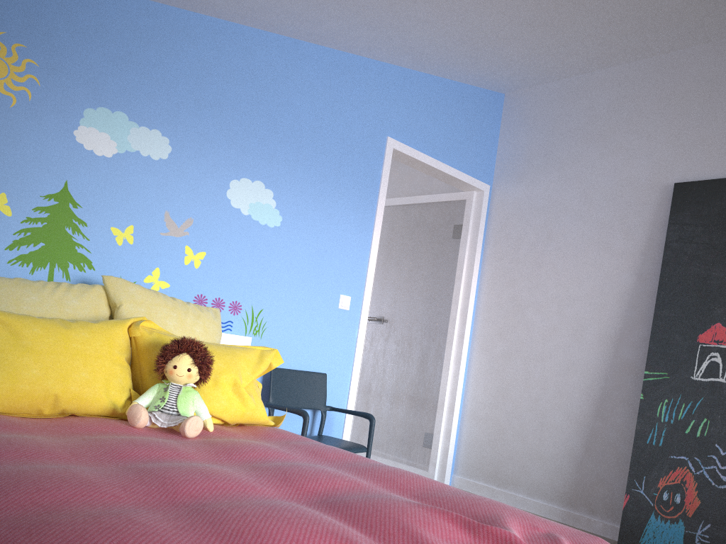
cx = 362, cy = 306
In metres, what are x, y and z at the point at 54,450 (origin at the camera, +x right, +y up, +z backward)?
(-0.74, -0.35, -1.51)

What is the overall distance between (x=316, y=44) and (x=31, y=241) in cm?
182

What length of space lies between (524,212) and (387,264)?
117 cm

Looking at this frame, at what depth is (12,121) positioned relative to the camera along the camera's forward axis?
8.05 feet

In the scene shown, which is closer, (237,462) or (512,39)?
(237,462)

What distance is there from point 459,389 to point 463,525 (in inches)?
118

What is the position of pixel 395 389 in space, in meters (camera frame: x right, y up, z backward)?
(0.24, -0.62, -4.69)

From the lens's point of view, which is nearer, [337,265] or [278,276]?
[278,276]

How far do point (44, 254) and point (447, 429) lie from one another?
2.80m

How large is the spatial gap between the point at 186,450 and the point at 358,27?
236 centimetres

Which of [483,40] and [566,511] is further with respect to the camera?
[566,511]

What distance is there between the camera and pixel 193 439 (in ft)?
6.49

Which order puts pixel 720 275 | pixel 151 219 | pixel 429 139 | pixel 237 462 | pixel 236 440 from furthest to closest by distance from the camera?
1. pixel 429 139
2. pixel 720 275
3. pixel 151 219
4. pixel 236 440
5. pixel 237 462

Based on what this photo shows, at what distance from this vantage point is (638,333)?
3560mm

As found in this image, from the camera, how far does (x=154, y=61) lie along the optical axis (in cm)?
282

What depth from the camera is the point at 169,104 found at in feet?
9.43

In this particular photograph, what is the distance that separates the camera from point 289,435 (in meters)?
2.33

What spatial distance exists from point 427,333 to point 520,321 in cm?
71

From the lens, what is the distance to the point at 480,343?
4.36 m

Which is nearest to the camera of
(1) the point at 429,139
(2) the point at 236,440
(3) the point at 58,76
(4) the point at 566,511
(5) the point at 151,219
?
(2) the point at 236,440

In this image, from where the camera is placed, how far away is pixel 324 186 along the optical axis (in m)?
3.49

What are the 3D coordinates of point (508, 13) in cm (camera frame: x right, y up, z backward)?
(70, 142, -304)

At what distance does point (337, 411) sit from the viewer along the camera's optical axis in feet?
11.3
